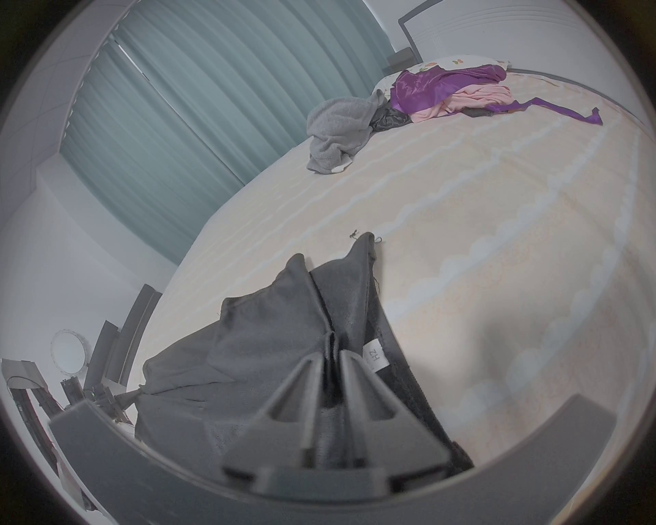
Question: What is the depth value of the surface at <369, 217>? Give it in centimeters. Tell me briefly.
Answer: In camera coordinates, the surface at <369, 217> has a depth of 19.4 cm.

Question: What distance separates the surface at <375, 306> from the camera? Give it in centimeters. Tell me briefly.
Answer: Along the camera's viewing axis, the surface at <375, 306> is 12.8 cm out.

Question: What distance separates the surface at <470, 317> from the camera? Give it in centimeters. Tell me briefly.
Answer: From the viewpoint of this photo, the surface at <470, 317> is 8.7 cm away.

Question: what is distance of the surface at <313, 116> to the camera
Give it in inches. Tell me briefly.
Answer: The depth of the surface at <313, 116> is 13.8 in.

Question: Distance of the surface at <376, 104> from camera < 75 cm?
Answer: yes

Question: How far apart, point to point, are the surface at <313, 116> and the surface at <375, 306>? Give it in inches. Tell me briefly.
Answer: Measured point to point, the surface at <313, 116> and the surface at <375, 306> are 17.7 in apart.

